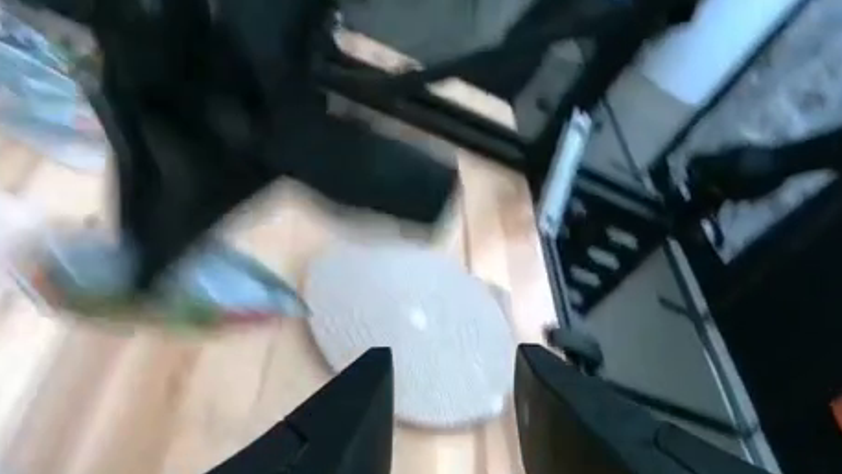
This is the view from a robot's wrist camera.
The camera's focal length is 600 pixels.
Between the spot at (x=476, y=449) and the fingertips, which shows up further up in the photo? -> the fingertips
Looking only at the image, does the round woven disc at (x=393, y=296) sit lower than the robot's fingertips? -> no
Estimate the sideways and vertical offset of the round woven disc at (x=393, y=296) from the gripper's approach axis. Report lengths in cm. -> left by 2.1 centimetres; down by 13.9 centimetres
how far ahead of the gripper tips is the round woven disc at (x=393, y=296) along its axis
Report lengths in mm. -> 378 millimetres
